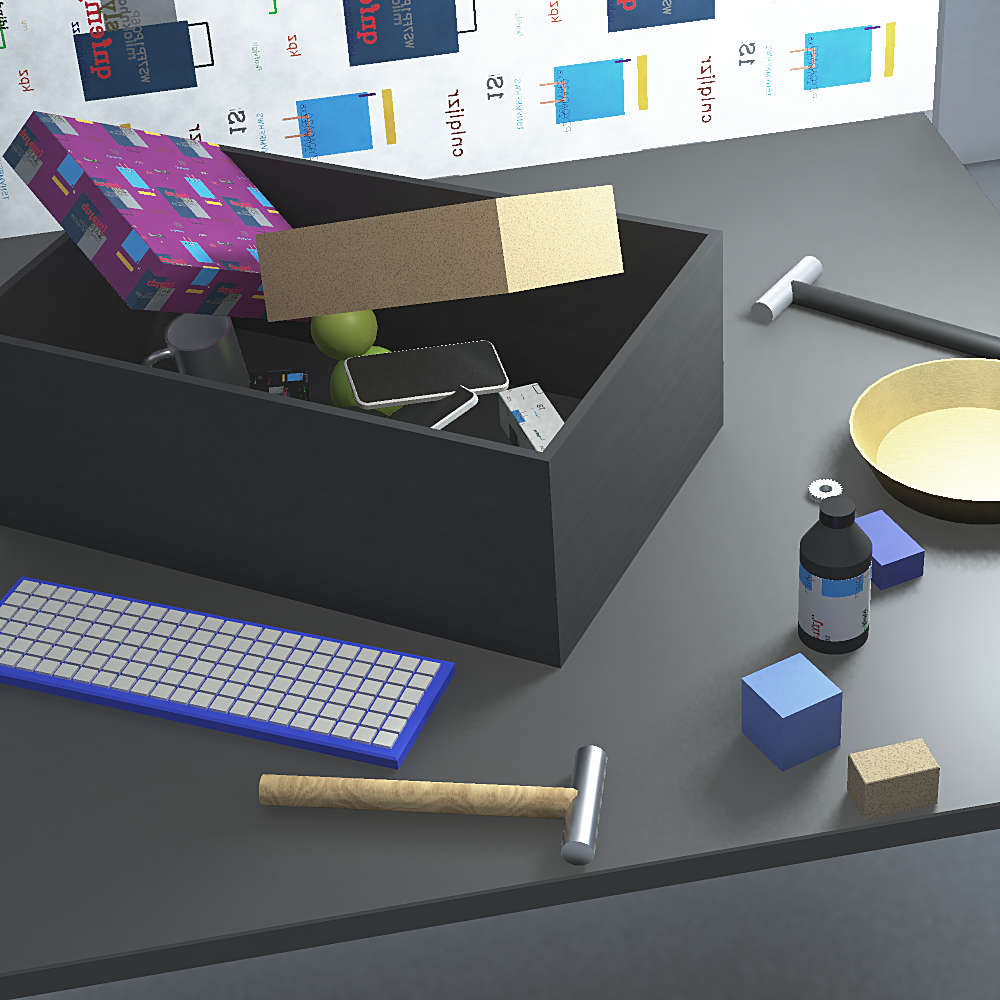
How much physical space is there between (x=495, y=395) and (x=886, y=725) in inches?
24.28

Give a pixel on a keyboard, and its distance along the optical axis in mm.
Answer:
(218, 672), 1978 mm

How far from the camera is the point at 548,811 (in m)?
1.816

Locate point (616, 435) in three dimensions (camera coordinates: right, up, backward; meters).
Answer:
(0.102, 0.056, -1.987)

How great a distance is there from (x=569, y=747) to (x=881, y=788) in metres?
0.265

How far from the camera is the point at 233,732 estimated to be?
1.933m

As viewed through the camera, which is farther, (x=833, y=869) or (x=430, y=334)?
(x=833, y=869)

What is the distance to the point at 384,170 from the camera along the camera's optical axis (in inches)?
106.45

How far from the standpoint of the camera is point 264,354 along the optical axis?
2.420m

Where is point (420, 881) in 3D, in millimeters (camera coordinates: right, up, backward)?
(-62, -298, -1783)

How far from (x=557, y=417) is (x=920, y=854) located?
0.779m

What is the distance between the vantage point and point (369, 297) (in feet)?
6.672

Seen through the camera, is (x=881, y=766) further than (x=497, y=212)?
No

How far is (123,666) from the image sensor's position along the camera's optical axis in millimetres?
1993

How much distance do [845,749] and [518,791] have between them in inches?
10.88

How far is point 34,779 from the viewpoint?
1906mm

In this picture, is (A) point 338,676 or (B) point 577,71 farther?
(B) point 577,71

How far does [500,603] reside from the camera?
6.456 feet
